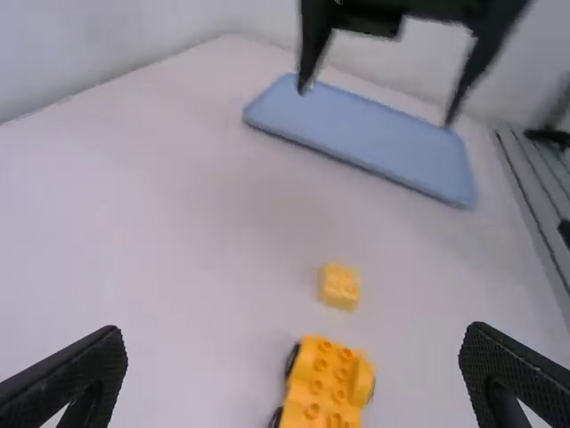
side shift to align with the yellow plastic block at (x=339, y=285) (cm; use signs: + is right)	+4
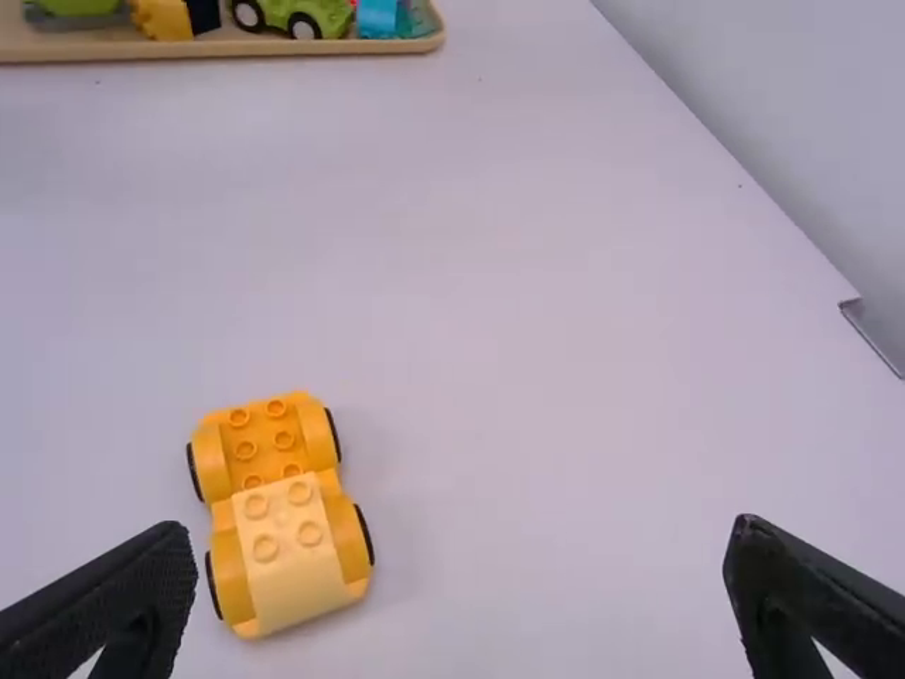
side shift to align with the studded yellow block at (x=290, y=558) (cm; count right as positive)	-6
